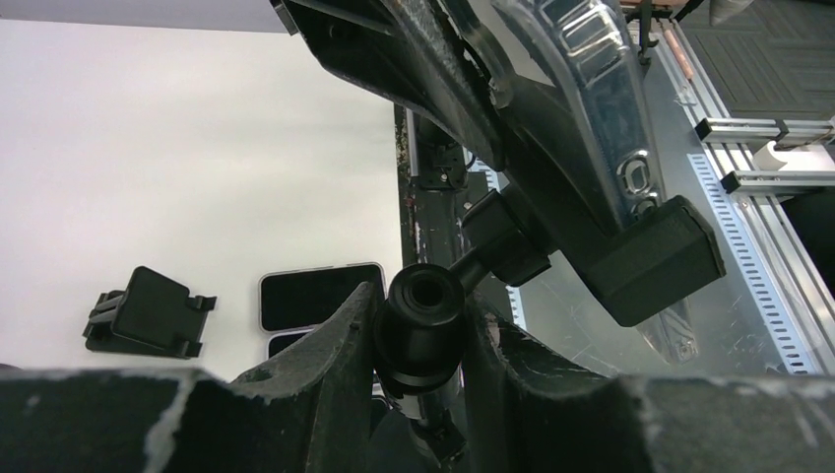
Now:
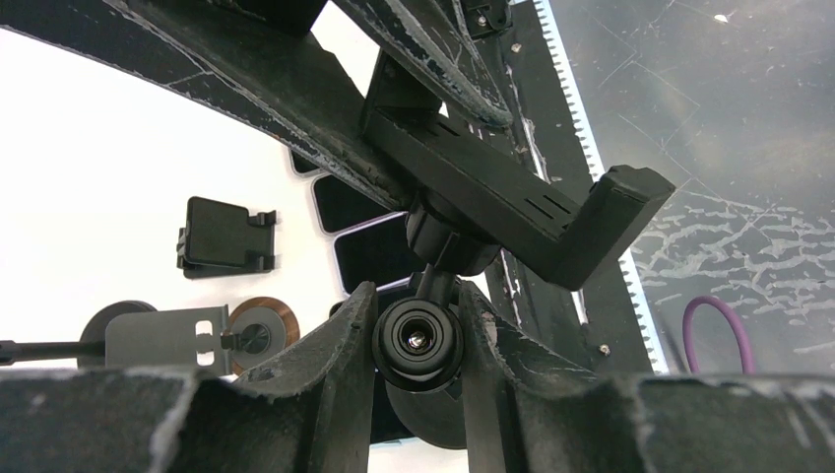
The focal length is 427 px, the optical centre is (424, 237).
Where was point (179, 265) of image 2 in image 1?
[86, 333]
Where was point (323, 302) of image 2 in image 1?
hidden
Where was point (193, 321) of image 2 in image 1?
hidden
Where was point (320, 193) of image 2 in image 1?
[267, 289]
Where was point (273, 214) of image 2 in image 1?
[212, 300]
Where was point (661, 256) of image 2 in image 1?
hidden
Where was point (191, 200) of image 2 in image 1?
[138, 269]
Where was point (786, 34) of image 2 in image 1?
hidden
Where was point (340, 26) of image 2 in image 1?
[322, 147]
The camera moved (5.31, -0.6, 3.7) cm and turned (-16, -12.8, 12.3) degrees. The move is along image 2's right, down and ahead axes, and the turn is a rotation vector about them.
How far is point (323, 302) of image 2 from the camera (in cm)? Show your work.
Same point in image 1: hidden, so can't triangulate
Estimated depth ≈ 47.8 cm
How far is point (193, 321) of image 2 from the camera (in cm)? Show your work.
Same point in image 1: hidden, so can't triangulate
Estimated depth ≈ 40.4 cm
